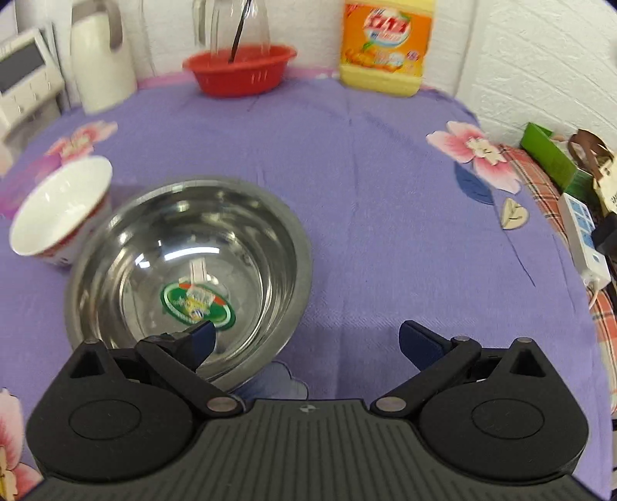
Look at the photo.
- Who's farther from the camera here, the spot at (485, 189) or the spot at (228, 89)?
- the spot at (228, 89)
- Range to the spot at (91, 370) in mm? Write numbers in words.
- sixty-two millimetres
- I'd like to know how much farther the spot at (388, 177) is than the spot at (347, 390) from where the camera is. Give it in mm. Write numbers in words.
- one hundred nineteen millimetres
